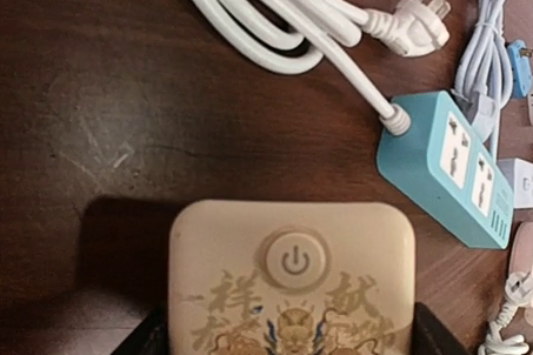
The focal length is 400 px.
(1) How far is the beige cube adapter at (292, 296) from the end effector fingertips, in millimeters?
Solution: 21 millimeters.
